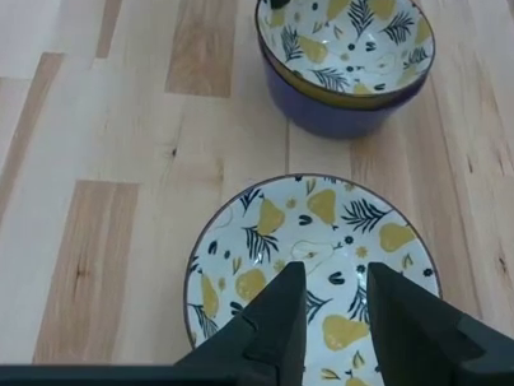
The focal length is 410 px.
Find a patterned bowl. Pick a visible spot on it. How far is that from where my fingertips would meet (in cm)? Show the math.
Where the fingertips would meet: at (336, 275), depth ~ 10.9 cm
Patterned bowl: at (347, 38), depth ~ 29.6 cm
Forward = object depth - fingertip depth = 29.6 - 10.9 = 18.7 cm
Right of the fingertips ~ 2.6 cm
Down from the fingertips ~ -13.7 cm
Straight-line distance = sqrt(forward**2 + right**2 + down**2) = sqrt(18.7**2 + 2.6**2 + (-13.7)**2) = 23.3 cm
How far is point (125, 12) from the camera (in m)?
0.322
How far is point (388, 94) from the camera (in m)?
0.247
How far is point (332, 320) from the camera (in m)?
0.231
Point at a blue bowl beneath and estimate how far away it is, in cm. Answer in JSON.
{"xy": [330, 121], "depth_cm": 27.5}
